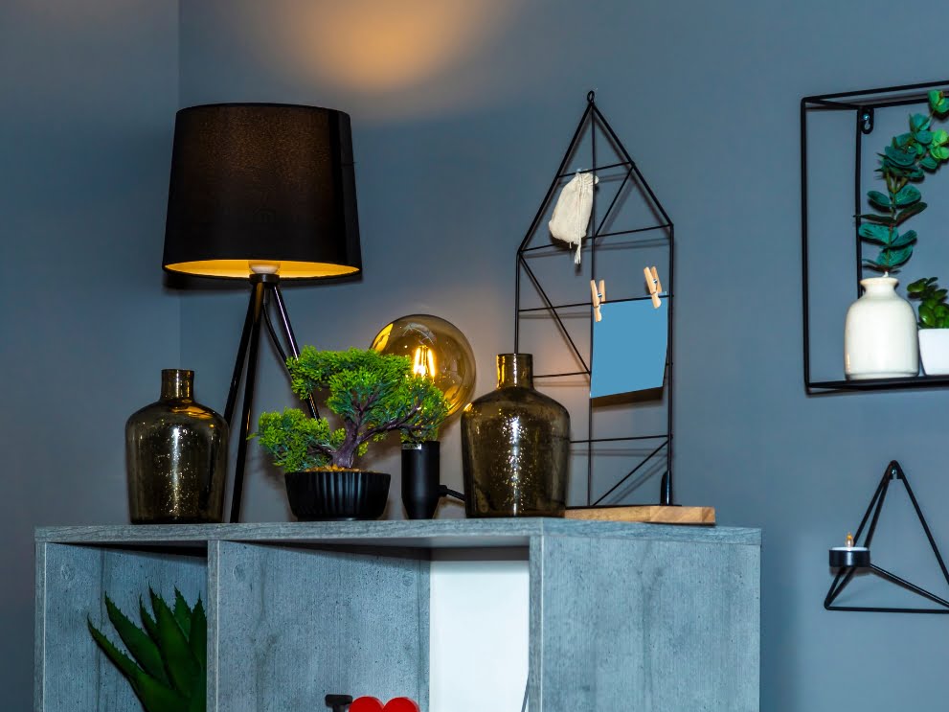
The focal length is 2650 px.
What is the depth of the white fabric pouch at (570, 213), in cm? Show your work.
Endpoints: (593, 173), (574, 263)
Actual size ≈ 11.0 cm
Apparent size = √((593 - 574)² + (263 - 173)²) = 92 px
Distance from the camera = focal length · actual size / apparent size = 2650 · 11.0 / 92 = 316.8 cm
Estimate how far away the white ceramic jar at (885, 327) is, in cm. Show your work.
Endpoints: (882, 275), (882, 378)
Actual size ≈ 11.4 cm
Apparent size = 378 - 275 = 103 px
Distance from the camera = focal length · actual size / apparent size = 2650 · 11.4 / 103 = 293.3 cm
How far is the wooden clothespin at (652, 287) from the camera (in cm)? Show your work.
Endpoints: (648, 266), (658, 308)
Actual size ≈ 5.0 cm
Apparent size = √((658 - 648)² + (308 - 266)²) = 43 px
Distance from the camera = focal length · actual size / apparent size = 2650 · 5.0 / 43 = 308.1 cm
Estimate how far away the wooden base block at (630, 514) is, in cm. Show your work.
Endpoints: (564, 511), (716, 516)
Actual size ≈ 16.6 cm
Apparent size = √((716 - 564)² + (516 - 511)²) = 152 px
Distance from the camera = focal length · actual size / apparent size = 2650 · 16.6 / 152 = 289.4 cm
